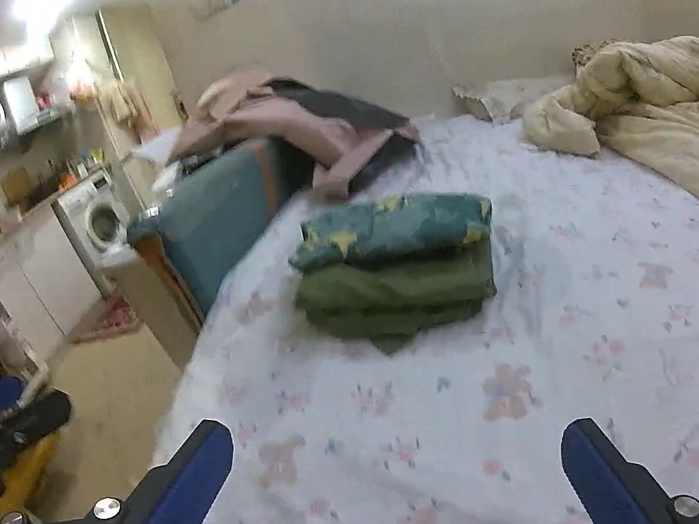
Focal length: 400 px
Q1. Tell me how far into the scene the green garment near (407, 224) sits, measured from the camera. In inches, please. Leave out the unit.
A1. 21

